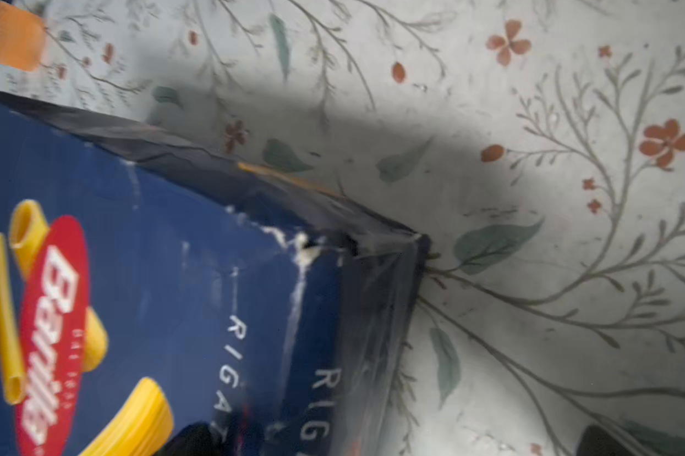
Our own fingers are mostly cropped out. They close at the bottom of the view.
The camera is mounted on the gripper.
<question>Estimate how far the box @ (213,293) sits to the left or right of the gripper tips.</question>
<answer>0.044 m to the left</answer>
<question>How far should I advance the hand so its fingertips are level with the box?</question>
<answer>approximately 0.010 m</answer>
